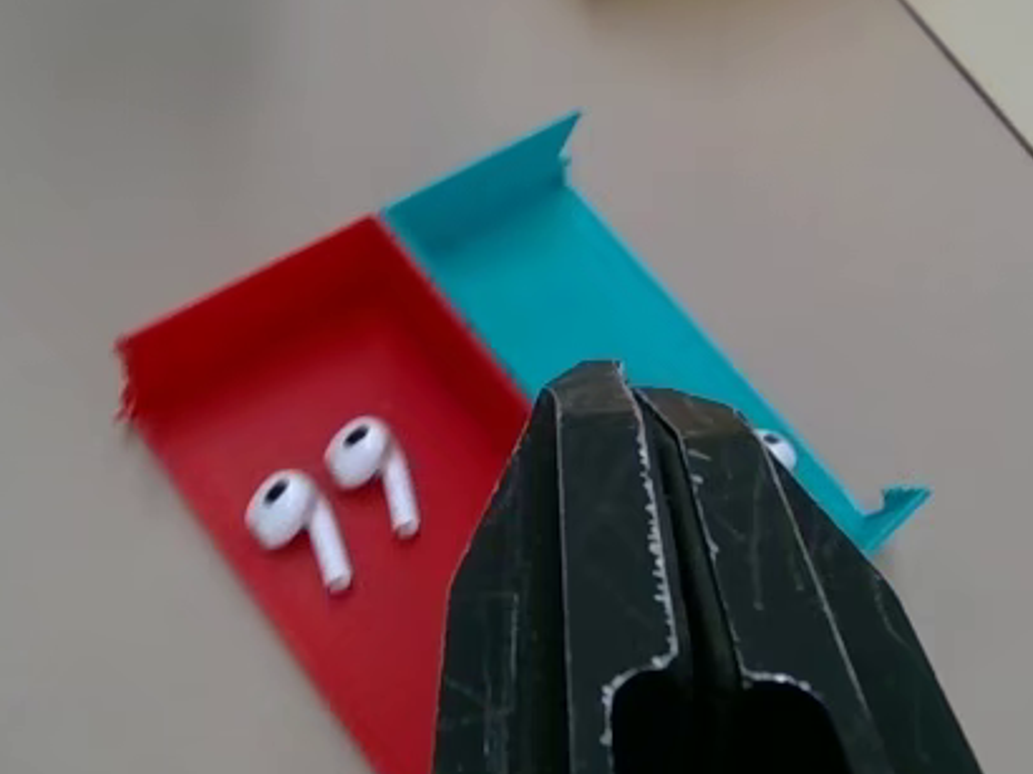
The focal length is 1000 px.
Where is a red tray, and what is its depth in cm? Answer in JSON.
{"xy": [338, 334], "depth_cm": 26.8}
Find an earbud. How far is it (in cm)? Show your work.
Position in the image: (288, 505)
Edges: (260, 485), (350, 576)
Apparent span = sqrt((350 - 260)^2 + (576 - 485)^2) = 128 px
Physical span ≈ 3.0 cm
Depth = focal length * physical span / apparent span = 1000 * 3.0 / 128 = 23.4 cm
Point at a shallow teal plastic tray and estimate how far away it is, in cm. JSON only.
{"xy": [530, 265], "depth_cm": 29.8}
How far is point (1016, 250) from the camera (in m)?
0.348
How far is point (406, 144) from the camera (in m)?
0.310
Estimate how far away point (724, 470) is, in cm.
7.2
